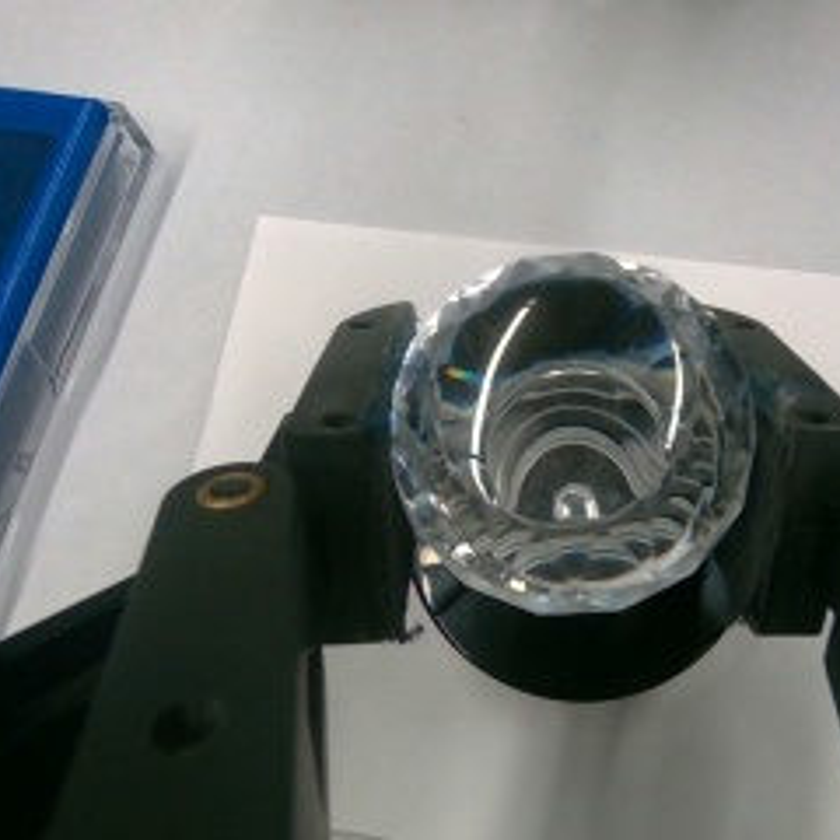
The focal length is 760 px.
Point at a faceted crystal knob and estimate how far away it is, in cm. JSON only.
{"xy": [575, 428], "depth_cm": 9.9}
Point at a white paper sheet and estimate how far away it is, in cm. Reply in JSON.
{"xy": [705, 761], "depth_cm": 11.7}
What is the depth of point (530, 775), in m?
0.12
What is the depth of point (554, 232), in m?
0.15
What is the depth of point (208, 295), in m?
0.15
